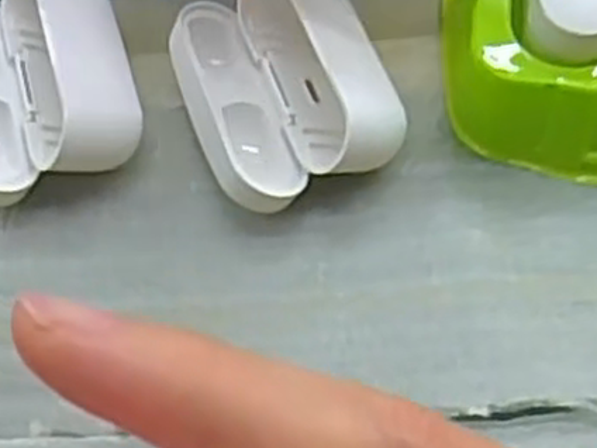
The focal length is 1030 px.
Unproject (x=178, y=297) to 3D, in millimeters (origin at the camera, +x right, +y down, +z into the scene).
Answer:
(-31, 19, 270)

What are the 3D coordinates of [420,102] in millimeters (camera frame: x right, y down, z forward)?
(35, -35, 300)

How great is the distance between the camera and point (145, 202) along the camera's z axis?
11.21 inches

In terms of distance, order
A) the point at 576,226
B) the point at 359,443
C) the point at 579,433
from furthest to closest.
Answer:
the point at 576,226, the point at 579,433, the point at 359,443

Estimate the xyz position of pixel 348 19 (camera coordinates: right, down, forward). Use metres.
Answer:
(0.014, -0.057, 0.288)

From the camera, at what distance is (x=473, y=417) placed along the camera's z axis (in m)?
0.247

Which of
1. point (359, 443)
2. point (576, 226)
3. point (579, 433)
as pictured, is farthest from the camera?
point (576, 226)

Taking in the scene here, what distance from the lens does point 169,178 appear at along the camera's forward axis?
0.945 feet

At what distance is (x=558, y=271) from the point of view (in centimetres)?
27.0

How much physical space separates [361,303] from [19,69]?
11.7 centimetres

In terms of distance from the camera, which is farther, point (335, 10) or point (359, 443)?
point (335, 10)

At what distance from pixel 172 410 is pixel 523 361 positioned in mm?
165

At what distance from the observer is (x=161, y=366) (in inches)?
4.05

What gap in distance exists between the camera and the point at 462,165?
286 mm

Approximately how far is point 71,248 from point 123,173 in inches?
1.04

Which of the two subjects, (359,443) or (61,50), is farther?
(61,50)

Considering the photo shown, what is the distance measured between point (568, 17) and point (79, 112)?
0.127 m

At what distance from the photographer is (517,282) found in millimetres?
266

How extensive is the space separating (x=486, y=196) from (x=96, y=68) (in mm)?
112

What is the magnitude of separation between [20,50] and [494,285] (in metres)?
0.147

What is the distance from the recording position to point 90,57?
0.280 meters

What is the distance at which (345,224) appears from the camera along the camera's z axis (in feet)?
0.916
